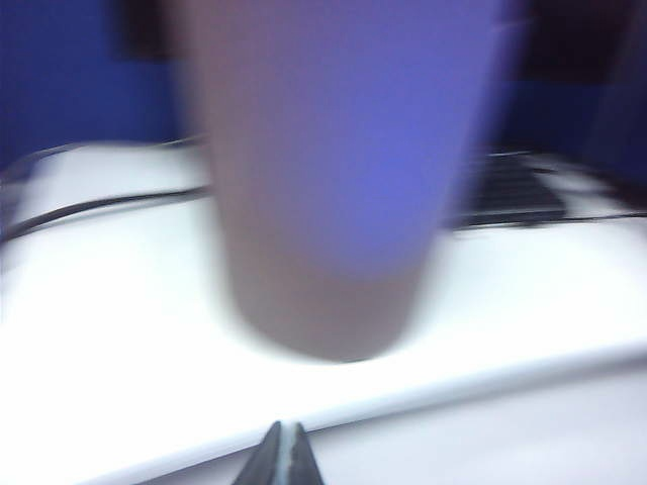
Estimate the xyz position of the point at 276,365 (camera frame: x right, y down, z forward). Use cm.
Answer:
(-3.6, 7.9, 29.9)

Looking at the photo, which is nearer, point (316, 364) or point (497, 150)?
point (316, 364)

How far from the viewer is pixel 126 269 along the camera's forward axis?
372 mm

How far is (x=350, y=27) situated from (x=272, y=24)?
34 mm

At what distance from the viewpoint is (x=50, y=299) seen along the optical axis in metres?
0.329

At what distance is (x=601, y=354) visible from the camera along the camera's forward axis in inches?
13.79

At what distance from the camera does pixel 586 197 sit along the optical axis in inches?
23.06

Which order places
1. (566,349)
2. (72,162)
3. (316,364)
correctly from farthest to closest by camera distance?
1. (72,162)
2. (566,349)
3. (316,364)

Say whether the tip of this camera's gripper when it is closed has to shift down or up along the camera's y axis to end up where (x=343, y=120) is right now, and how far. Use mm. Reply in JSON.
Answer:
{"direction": "up", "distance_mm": 95}

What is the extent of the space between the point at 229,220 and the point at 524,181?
40.0 cm

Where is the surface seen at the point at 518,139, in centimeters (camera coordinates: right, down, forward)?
(32.2, -18.0, 79.7)

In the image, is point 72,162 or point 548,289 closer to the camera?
point 548,289

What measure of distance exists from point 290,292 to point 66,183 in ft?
1.133

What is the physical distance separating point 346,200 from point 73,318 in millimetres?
214

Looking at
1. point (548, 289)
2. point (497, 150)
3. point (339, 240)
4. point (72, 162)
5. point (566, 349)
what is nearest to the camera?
point (339, 240)

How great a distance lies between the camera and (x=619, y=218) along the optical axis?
1.799 feet

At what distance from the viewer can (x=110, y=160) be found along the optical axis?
55.5 cm

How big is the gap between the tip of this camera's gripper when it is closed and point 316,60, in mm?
156

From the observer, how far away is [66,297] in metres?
0.334

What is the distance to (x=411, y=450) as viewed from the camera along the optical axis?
30.3cm

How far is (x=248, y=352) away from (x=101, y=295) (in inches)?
4.88

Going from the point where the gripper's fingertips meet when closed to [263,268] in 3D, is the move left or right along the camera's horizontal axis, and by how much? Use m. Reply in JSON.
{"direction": "left", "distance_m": 0.033}

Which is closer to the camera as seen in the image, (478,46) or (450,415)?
(478,46)

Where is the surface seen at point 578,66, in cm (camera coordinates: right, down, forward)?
(30.9, -22.3, 57.8)

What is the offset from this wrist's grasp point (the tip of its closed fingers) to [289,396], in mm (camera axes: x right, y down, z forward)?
(-17, 55, 185)

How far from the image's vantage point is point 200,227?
442 mm

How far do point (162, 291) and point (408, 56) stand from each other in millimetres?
255
